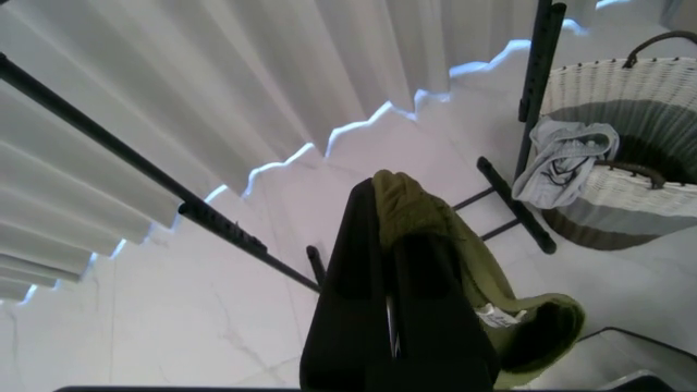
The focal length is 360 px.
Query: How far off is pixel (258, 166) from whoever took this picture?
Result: 161.3 cm
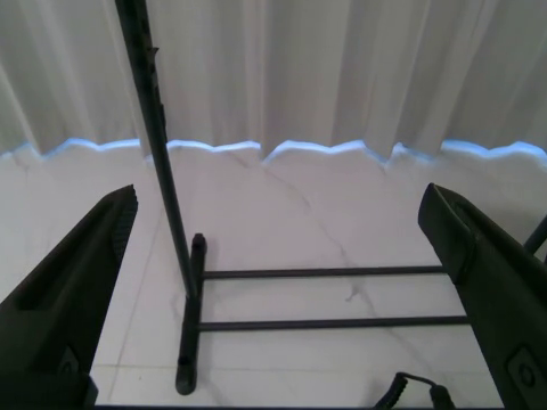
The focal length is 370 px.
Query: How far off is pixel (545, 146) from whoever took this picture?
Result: 134.9 cm
